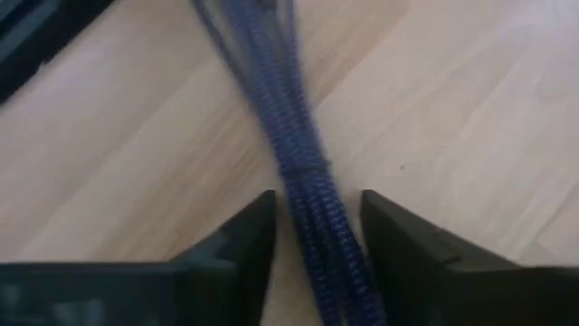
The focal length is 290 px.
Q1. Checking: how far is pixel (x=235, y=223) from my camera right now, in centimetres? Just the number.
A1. 8.1

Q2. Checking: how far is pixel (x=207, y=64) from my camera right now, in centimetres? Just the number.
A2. 9.8

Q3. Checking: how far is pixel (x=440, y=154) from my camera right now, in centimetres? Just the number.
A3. 9.7

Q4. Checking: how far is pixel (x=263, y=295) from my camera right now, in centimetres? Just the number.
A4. 8.8

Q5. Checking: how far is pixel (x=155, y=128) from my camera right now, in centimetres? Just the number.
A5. 9.6

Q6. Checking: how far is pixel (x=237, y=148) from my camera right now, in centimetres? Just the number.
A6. 9.5

